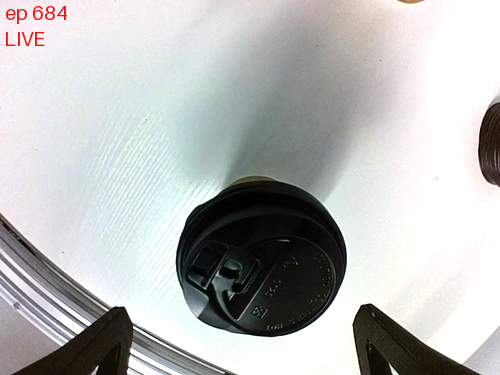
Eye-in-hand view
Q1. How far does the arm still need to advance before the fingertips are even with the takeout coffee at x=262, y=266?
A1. Approx. 2.9 centimeters.

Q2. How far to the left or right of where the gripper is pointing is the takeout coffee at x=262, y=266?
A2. Right by 0.9 centimeters.

